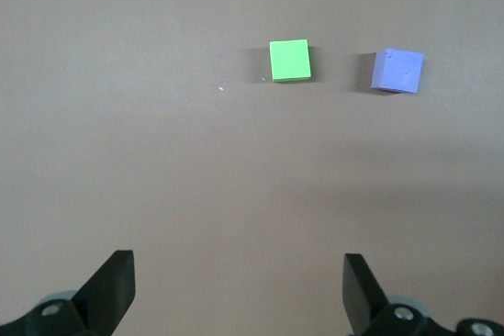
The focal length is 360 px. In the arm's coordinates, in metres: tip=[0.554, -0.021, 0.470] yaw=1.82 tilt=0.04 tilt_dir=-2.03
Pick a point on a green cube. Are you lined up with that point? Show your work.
Green cube: at (290, 61)
Where the gripper would land: (265, 155)
Offset right in the picture ~ 0.043 m
Offset up in the picture ~ 0.158 m
Picture right, in the arm's axes = (cos(yaw), sin(yaw)) = (cos(1.82), sin(1.82)) = (-0.247, 0.969)
Picture up, in the arm's axes = (-sin(yaw), cos(yaw)) = (-0.969, -0.247)
Move = offset right * picture right + offset up * picture up = 0.043 * (-0.247, 0.969) + 0.158 * (-0.969, -0.247) = (-0.164, 0.003) m
New position = tip + move = (0.554, -0.021) + (-0.164, 0.003) = (0.390, -0.018) m
Distance to move = sqrt((-0.164)**2 + 0.003**2) = 0.164 m
Lined up (within 0.02 m)? 0.164 >= 0.02, so no
